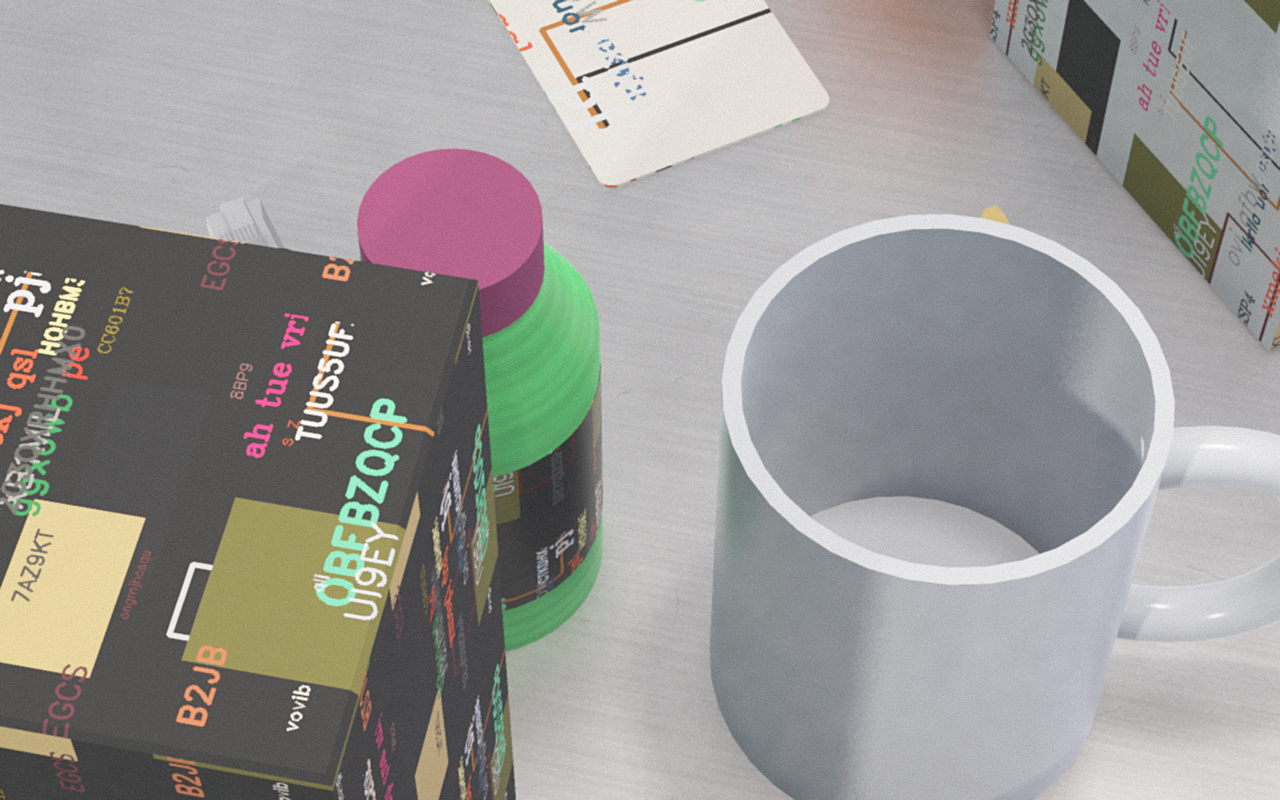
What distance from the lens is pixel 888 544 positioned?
0.534m

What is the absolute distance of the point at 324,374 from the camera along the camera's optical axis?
1.006ft

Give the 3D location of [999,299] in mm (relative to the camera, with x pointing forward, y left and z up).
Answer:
(484, -62, 17)

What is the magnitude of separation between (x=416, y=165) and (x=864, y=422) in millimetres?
104

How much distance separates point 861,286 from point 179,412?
19.9 cm

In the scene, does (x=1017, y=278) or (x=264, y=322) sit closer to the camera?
(x=264, y=322)

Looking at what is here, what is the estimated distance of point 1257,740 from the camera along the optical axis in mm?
515

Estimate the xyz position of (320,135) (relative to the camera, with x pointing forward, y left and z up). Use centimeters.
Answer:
(59.6, 6.7, 5.6)

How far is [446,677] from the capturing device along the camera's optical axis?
33.8cm

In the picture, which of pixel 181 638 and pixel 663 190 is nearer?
pixel 181 638

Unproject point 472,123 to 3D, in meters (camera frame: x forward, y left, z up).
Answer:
(0.598, 0.035, 0.058)

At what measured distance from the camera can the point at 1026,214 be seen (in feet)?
1.917

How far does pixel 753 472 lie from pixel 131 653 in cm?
17.3

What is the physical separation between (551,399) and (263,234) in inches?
4.76

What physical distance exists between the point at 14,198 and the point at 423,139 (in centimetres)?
8.6

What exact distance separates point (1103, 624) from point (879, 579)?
5.2cm

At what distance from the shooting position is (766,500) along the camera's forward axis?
0.442 m

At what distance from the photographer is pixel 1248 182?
21.37 inches

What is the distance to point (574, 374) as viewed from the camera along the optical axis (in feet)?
1.553

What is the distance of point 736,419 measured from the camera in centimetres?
45.0

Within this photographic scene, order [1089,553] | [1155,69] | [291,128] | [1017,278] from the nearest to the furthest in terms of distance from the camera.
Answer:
[1089,553] < [1017,278] < [1155,69] < [291,128]

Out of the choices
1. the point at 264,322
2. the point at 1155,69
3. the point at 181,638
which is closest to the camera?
the point at 181,638

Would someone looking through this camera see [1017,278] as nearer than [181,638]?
No
